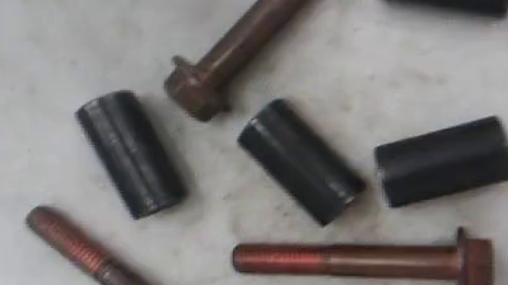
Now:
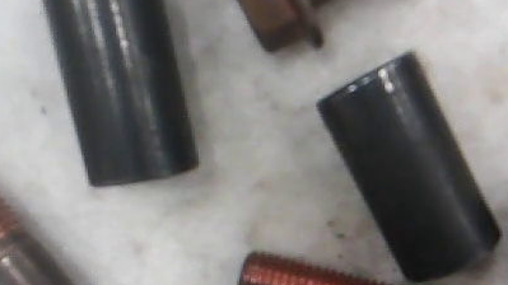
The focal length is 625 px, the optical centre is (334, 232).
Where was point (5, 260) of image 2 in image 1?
[107, 274]
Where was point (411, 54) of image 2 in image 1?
[279, 100]
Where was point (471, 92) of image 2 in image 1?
[330, 109]
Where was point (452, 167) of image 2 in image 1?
[318, 157]
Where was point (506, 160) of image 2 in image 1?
[364, 142]
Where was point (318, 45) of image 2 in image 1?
[230, 111]
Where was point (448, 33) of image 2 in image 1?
[306, 81]
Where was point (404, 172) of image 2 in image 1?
[291, 167]
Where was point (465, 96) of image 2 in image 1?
[327, 112]
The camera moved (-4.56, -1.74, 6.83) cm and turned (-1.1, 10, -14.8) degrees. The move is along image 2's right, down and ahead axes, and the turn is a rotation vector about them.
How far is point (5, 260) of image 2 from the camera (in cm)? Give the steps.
Match in image 1: (107, 274)
Lens distortion: small
Without the rotation = (107, 274) rotated by (1.1, -10, 14.8) degrees = (-27, 186)
Shift in y = 186 - 260 = -74 px
Pixels from centre = 186 - 232 = -46 px
Depth = (focal length * move down - pixels from centre * move ahead) / shift = (625 * (-1.74) - (-46) * 6.83) / (-74) = (-1087.5 - (-314.18)) / (-74) = -773.32 / (-74) = 10.5 cm
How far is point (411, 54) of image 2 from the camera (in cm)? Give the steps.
Match in image 1: (279, 100)
Lens distortion: small
Without the rotation = (279, 100) rotated by (1.1, -10, 14.8) degrees = (206, 60)
Shift in x = 206 - 411 = -205 px
Pixels from centre = 206 - 334 = -128 px
Depth = (focal length * move right - pixels from centre * move ahead) / shift = (625 * (-4.56) - (-128) * 6.83) / (-205) = (-2850 - (-874.24)) / (-205) = -1975.76 / (-205) = 9.6 cm
